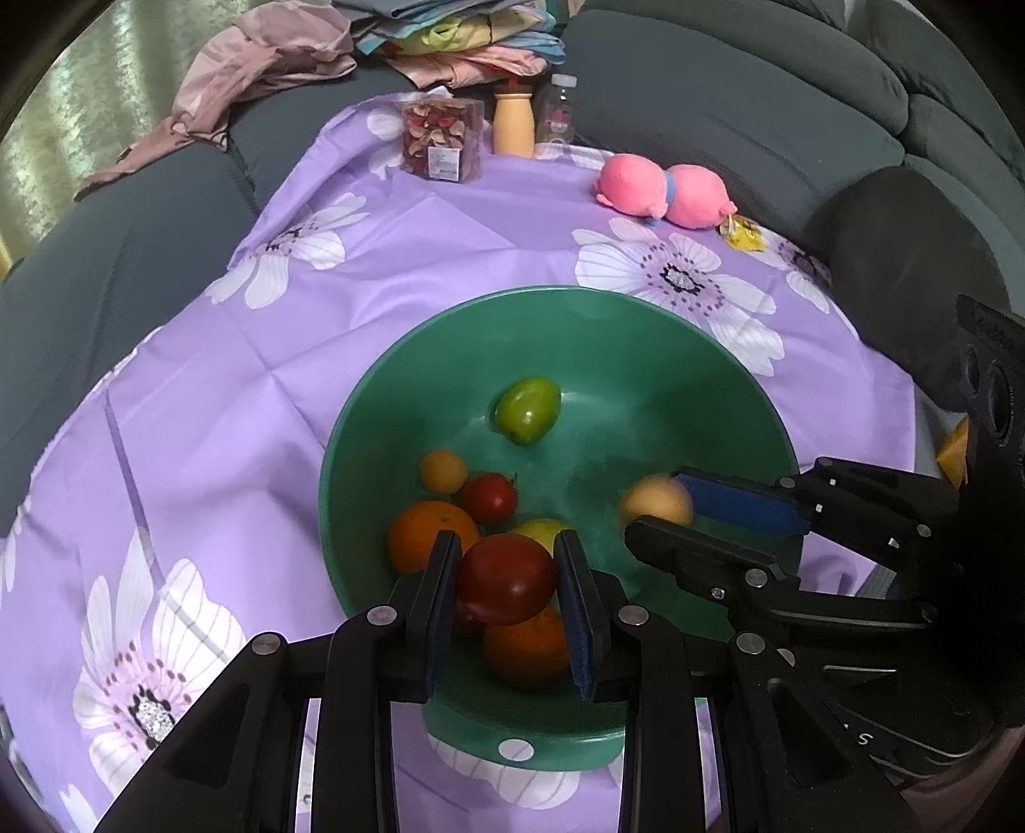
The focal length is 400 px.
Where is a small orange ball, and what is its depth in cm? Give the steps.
Pixel: (441, 471)
Edges: (424, 454), (459, 489)
Apparent size = √((459 − 424)² + (489 − 454)²) = 49 px
Real size ≈ 2.7 cm
Distance = focal length × real size ÷ apparent size = 400 × 2.7 ÷ 49 = 22.0 cm
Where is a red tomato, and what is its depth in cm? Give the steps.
Pixel: (489, 497)
Edges: (469, 478), (513, 518)
Apparent size = √((513 − 469)² + (518 − 478)²) = 59 px
Real size ≈ 3.0 cm
Distance = focal length × real size ÷ apparent size = 400 × 3.0 ÷ 59 = 20.3 cm
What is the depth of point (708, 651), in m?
0.068
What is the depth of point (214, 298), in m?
0.319
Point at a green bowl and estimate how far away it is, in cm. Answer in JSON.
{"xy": [641, 333], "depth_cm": 19.9}
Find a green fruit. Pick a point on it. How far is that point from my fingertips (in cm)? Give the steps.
Where the fingertips would meet: pixel (510, 542), depth ≈ 13.1 cm
Green fruit: pixel (529, 409), depth ≈ 21.7 cm
Ahead = object depth − fingertip depth = 21.7 − 13.1 = 8.6 cm
Right of the fingertips ≈ 1.0 cm
Down from the fingertips ≈ -5.1 cm
Distance = √(ahead² + right² + down²) = √(8.6² + 1.0² + (-5.1)²) = 10.0 cm
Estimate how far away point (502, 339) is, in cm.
20.9
